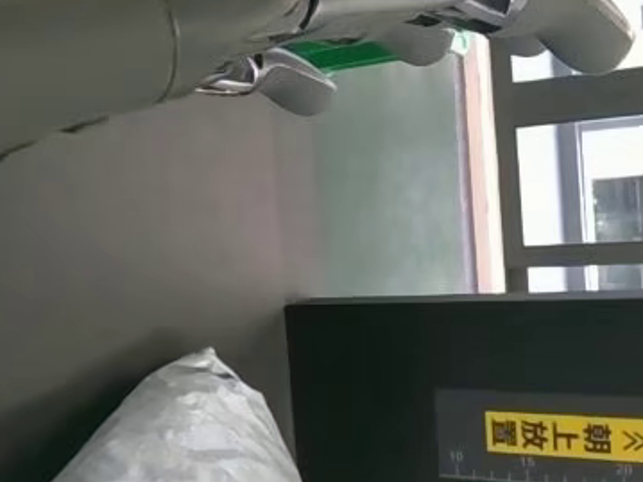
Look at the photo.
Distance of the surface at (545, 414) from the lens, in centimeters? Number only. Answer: 36.4
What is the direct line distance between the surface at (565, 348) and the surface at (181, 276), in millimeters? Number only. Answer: 186
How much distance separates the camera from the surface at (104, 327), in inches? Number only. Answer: 13.0
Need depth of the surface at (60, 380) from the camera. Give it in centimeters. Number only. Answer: 30.9
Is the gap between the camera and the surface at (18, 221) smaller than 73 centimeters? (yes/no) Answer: yes
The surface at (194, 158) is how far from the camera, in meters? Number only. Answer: 0.392
